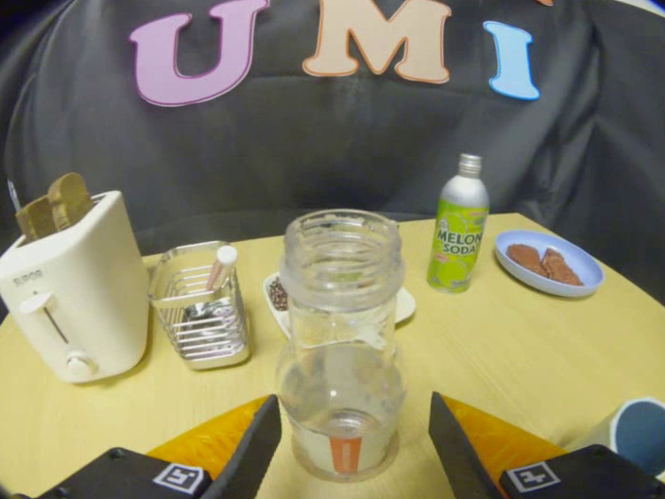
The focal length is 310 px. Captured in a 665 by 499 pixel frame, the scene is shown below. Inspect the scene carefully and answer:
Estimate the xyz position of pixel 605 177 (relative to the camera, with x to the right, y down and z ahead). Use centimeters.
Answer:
(87.1, -31.3, 68.9)

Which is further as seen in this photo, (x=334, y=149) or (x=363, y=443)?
(x=334, y=149)

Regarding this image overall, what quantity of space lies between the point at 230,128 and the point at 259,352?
1.569 feet

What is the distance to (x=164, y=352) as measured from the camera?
0.942ft

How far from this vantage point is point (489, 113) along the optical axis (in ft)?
2.014

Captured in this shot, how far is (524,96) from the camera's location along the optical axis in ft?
1.971

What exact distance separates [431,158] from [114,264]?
24.90 inches

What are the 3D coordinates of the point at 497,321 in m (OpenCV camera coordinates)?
(0.188, 0.092, 0.310)

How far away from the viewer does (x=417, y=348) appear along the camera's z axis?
283 millimetres

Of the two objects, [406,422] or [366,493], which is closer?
[366,493]

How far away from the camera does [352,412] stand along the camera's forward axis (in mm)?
117

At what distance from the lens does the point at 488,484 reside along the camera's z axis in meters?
0.054

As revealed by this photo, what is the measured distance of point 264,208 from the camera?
24.50 inches

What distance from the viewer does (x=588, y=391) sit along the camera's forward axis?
0.181m

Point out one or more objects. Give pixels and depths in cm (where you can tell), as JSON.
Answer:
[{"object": "cream toaster", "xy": [75, 294]}, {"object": "blue plate", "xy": [549, 263], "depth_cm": 39.6}, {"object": "white cup", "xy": [646, 436]}, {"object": "wire basket", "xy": [199, 308]}, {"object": "wooden table", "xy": [537, 355], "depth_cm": 24.5}, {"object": "clear plastic bottle", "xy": [341, 346]}]

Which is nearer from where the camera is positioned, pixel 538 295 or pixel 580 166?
pixel 538 295

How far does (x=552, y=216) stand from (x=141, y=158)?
109.1 centimetres

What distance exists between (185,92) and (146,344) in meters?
0.515
